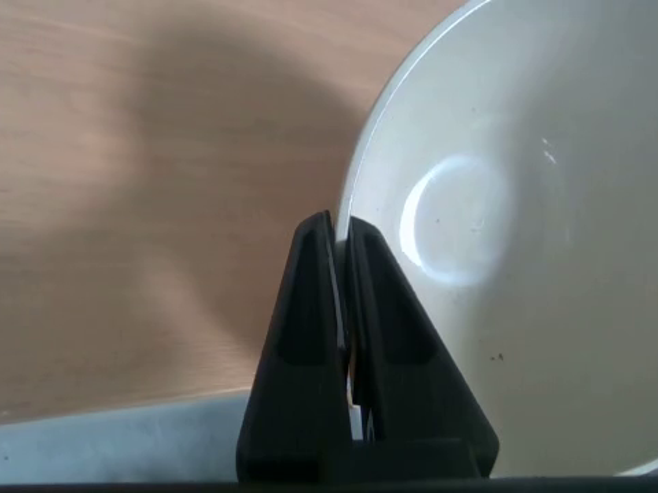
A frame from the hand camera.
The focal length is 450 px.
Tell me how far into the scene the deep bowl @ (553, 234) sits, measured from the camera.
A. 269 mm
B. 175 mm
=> B
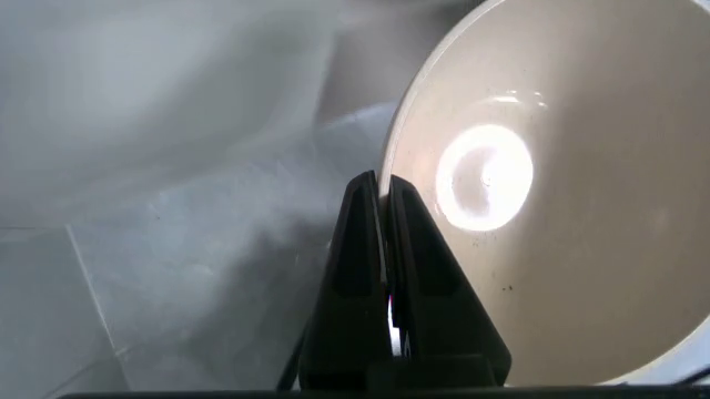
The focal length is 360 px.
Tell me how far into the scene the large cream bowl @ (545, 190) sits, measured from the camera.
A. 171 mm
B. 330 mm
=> A
